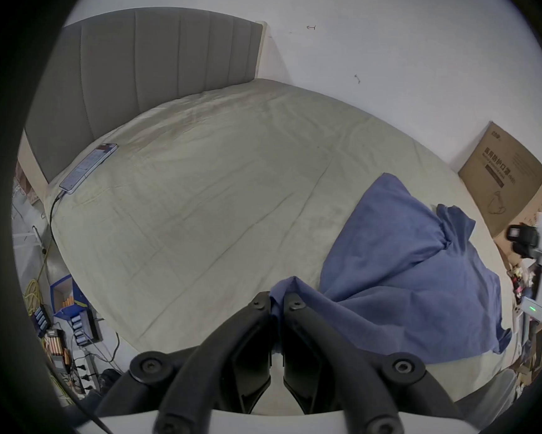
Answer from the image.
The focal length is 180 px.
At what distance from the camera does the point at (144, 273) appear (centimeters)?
roughly 15.3 centimeters
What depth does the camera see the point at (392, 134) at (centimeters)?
roughly 64.0 centimeters
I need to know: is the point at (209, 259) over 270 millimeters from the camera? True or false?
false
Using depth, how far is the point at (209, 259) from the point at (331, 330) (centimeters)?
roughly 14.7 centimeters
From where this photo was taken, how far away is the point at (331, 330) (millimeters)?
roughly 64 millimeters
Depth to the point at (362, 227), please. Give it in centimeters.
roughly 24.2 centimeters
